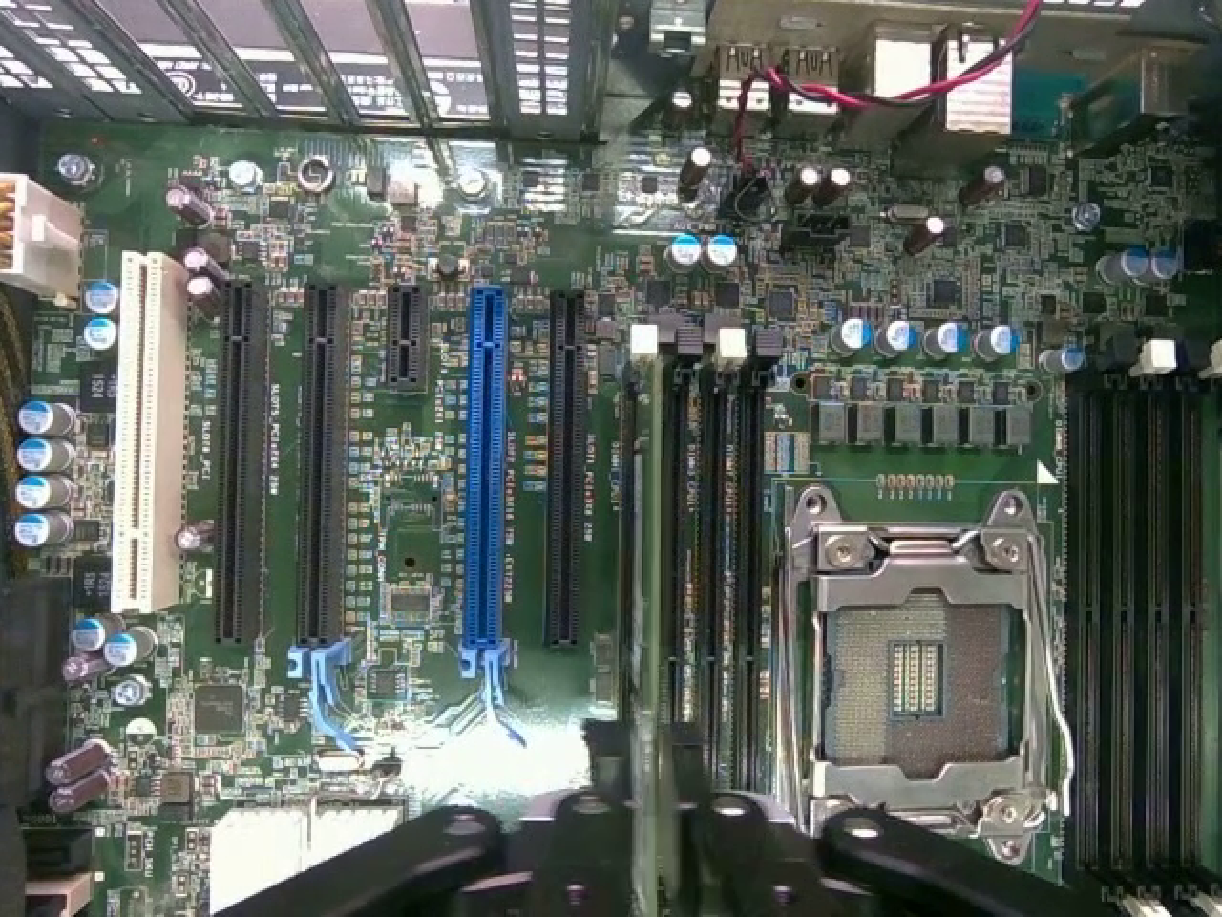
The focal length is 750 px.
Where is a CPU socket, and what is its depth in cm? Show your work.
Position in the image: (917, 660)
Endpoints: (776, 667), (1059, 678)
Apparent span = sqrt((1059 - 776)**2 + (678 - 667)**2) = 283 px
True span ~ 7.9 cm
Depth = focal length * true span / apparent span = 750 * 7.9 / 283 = 20.9 cm
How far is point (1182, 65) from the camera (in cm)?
19.2
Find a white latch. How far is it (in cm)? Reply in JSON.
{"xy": [648, 342], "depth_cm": 18.3}
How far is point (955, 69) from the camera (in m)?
0.179
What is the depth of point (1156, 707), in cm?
20.8
